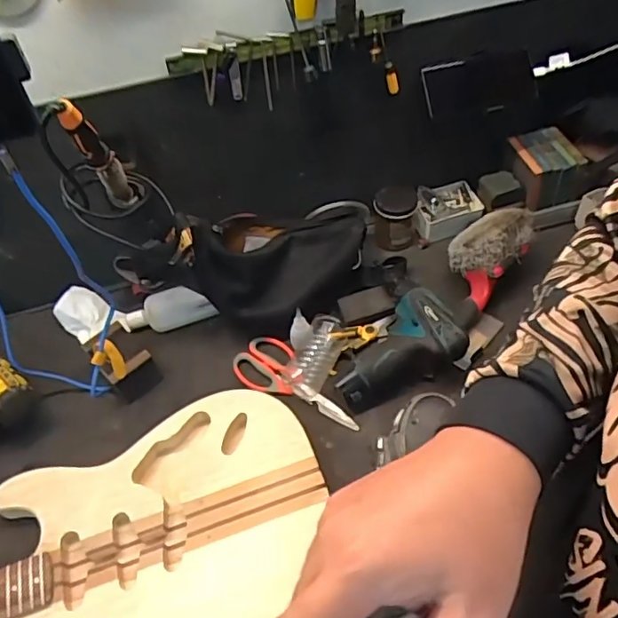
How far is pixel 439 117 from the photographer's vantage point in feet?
2.662

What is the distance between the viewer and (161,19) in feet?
2.021

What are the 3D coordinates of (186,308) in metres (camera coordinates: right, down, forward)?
(-0.190, -0.001, 0.851)

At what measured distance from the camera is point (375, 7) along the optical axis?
0.676 m

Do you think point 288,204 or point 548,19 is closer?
point 548,19

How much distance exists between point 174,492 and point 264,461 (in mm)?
116

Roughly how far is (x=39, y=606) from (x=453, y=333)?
0.577 metres

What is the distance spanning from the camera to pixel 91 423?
2.530 ft

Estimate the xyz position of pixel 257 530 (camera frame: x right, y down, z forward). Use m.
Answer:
(-0.058, 0.253, 0.629)

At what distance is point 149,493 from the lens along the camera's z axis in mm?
672

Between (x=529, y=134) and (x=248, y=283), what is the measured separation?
0.506 meters

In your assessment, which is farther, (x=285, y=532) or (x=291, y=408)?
(x=291, y=408)

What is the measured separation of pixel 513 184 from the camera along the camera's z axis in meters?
0.863

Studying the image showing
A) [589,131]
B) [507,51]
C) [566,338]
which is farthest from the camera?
[589,131]

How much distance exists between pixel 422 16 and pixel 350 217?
0.926 feet

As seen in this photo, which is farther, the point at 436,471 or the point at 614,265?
the point at 614,265

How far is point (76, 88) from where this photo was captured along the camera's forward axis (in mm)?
667

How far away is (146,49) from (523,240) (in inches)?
22.28

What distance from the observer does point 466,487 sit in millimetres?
265

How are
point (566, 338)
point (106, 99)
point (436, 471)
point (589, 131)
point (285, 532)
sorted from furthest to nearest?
point (589, 131) → point (106, 99) → point (285, 532) → point (566, 338) → point (436, 471)

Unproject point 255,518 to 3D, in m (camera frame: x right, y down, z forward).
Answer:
(-0.062, 0.243, 0.637)

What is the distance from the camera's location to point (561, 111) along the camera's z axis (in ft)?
2.763

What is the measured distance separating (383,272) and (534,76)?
34.7 cm
